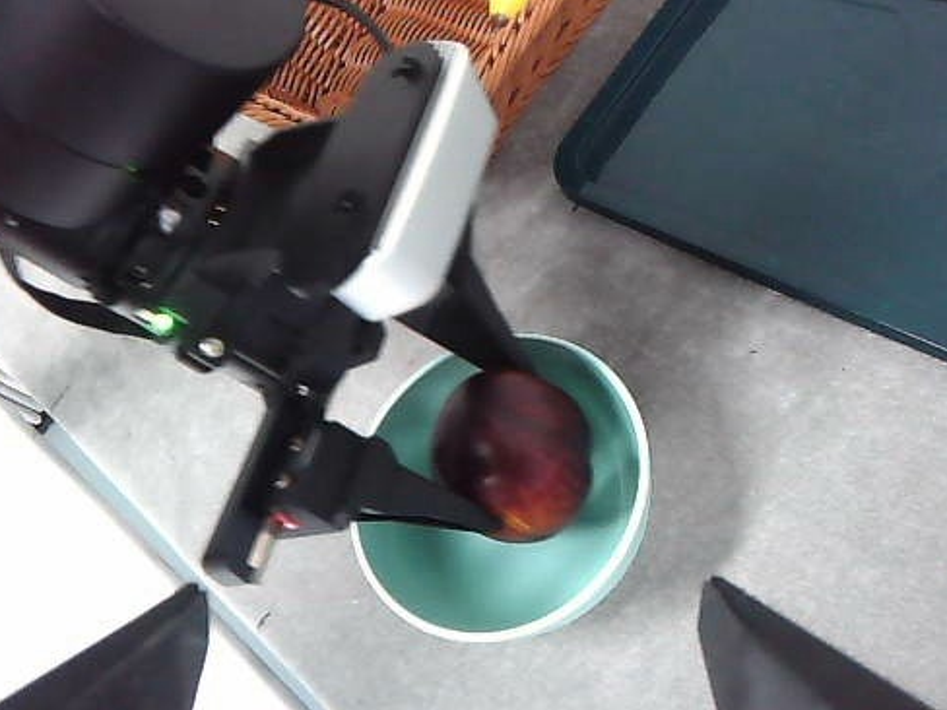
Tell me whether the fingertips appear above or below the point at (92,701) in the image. In the image, the fingertips are above the point at (92,701).
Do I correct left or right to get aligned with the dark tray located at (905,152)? Looks like right.
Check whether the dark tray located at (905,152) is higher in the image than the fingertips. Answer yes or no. Yes.
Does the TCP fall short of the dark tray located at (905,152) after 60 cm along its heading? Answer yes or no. No.
